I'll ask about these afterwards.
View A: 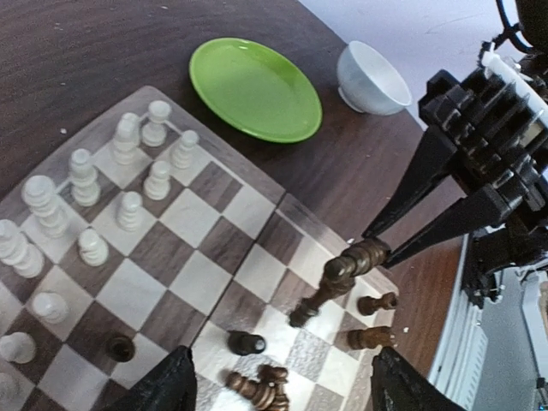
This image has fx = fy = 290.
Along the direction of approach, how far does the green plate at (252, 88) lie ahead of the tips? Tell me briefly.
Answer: Estimated 24.9 centimeters.
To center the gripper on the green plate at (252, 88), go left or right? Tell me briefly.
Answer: The answer is left.
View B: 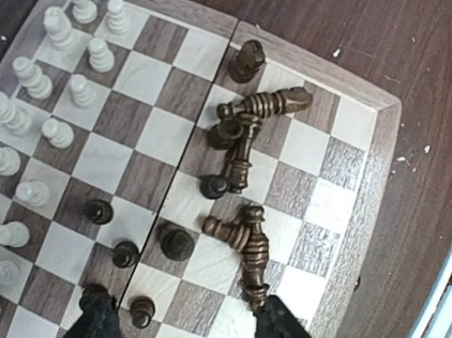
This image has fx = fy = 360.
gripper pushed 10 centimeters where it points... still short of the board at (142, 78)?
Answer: Yes.
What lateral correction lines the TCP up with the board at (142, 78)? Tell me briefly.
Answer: Roughly 3.0 centimeters left.
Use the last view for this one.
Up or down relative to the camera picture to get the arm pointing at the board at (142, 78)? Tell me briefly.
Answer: That's a move up.
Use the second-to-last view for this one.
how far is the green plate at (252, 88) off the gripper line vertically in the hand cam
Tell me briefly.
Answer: It's 9.0 centimeters up.
